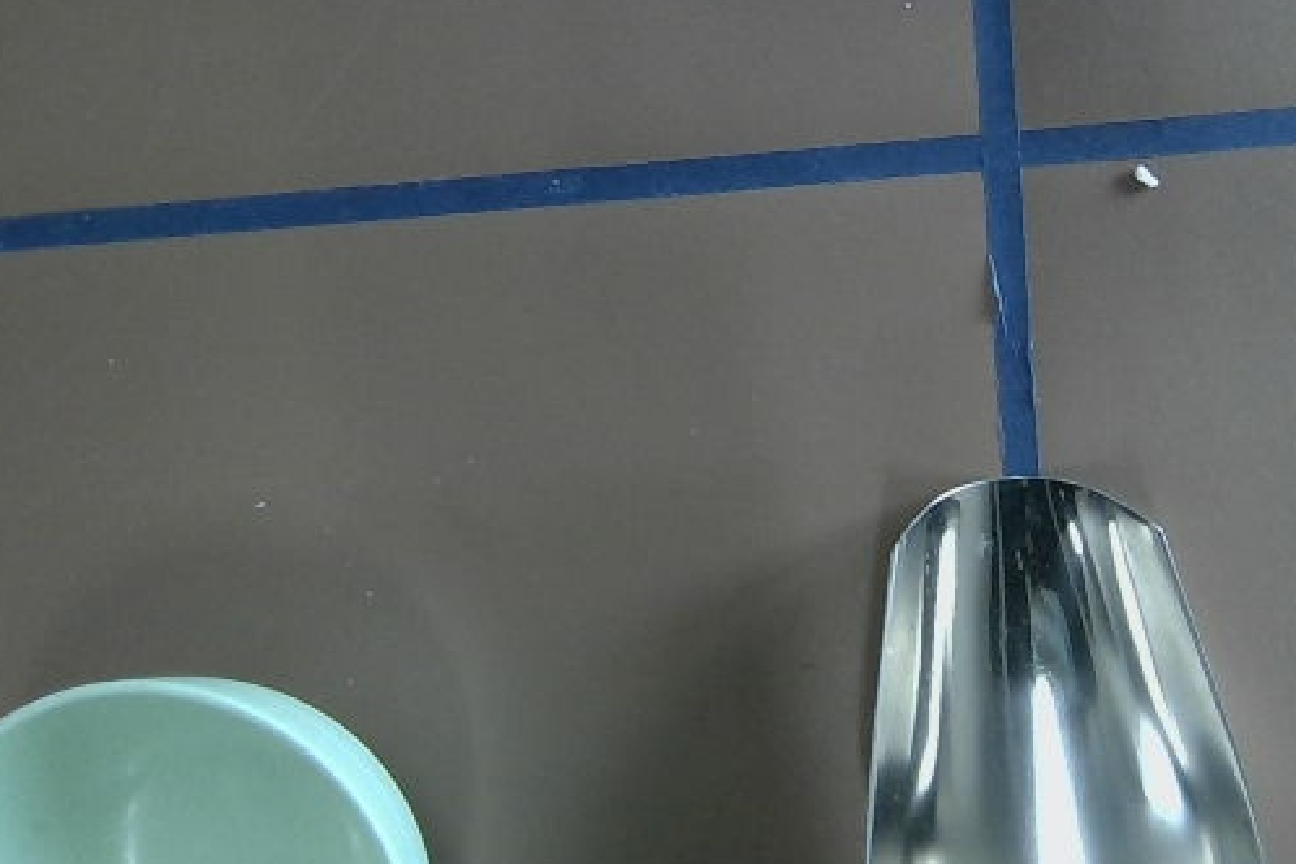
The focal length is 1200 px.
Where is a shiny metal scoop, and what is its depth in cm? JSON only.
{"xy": [1060, 836], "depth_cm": 30.4}
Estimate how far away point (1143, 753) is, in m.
0.305
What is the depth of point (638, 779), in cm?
33.6
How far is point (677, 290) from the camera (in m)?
0.333
